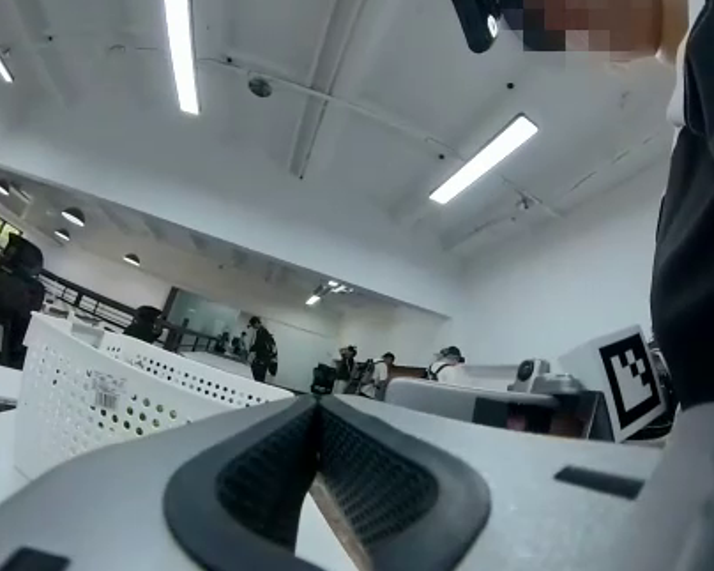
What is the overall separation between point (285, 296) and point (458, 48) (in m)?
4.683

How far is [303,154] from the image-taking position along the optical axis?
118.22 inches

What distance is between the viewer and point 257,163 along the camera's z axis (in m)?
3.206

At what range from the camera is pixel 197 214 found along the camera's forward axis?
2.827 meters

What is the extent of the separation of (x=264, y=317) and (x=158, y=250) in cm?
264.1

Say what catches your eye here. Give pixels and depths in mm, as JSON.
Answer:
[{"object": "basket", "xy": [128, 396], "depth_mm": 199}]

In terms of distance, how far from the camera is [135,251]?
4.385 meters

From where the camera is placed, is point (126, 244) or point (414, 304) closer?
point (414, 304)

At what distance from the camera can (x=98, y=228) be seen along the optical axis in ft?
13.651

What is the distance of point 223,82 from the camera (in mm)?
2235

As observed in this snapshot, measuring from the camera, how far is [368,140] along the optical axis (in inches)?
108.29

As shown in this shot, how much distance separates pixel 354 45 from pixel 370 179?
5.707 feet

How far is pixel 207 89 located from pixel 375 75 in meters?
1.951

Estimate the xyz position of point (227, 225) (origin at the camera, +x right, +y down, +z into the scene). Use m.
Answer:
(-1.576, -0.734, 2.953)

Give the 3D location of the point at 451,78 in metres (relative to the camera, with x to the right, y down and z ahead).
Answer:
(0.879, -1.770, 1.923)

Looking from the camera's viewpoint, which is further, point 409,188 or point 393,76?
point 409,188

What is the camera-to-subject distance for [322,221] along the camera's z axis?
342.4 cm

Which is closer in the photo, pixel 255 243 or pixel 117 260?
pixel 255 243
